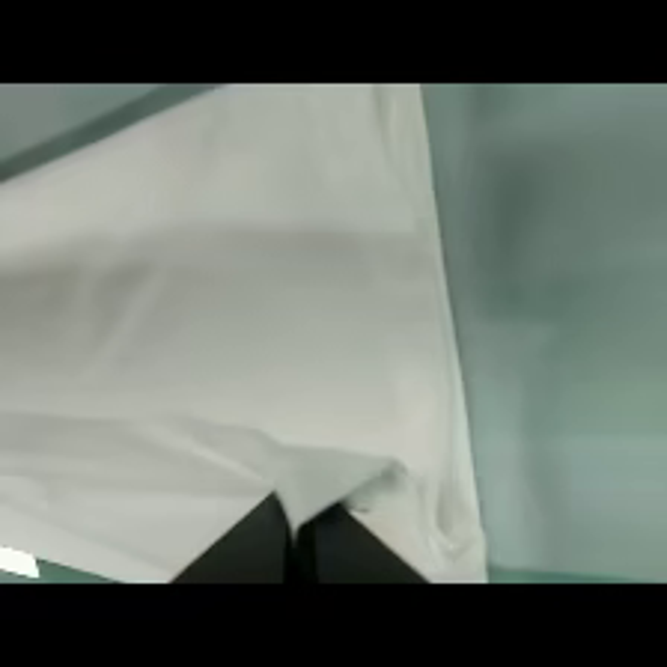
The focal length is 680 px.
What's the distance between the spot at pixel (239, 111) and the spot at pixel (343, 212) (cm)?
4.8 cm

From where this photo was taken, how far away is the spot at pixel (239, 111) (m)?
0.217 m

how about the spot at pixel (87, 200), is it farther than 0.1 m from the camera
yes

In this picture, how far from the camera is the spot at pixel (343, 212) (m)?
0.206 m

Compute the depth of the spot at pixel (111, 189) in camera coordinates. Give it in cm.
26.3 cm

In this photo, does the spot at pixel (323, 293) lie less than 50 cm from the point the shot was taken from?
yes

